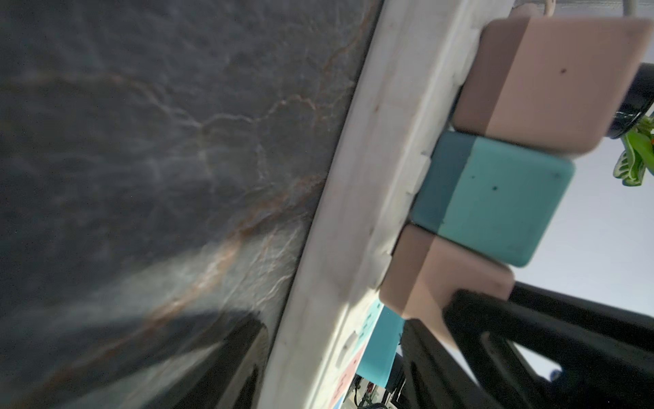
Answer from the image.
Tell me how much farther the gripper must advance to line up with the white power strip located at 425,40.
22 mm.
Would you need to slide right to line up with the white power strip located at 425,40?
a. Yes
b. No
a
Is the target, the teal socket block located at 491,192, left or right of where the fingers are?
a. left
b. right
b
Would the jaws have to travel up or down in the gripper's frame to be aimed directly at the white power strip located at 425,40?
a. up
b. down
a
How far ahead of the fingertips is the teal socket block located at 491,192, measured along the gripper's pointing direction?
16 mm.
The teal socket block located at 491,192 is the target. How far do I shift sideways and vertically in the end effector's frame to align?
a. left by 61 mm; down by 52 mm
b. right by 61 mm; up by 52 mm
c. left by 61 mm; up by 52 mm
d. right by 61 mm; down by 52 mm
b
